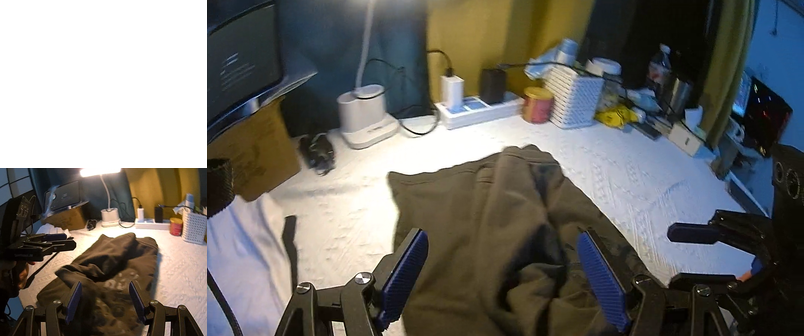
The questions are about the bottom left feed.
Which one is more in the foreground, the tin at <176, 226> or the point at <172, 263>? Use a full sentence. The nearer to the camera, of the tin at <176, 226> and the point at <172, 263>, is the point at <172, 263>.
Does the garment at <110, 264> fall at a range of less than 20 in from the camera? Yep.
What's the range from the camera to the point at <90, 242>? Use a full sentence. The point at <90, 242> has a depth from the camera of 410 mm.
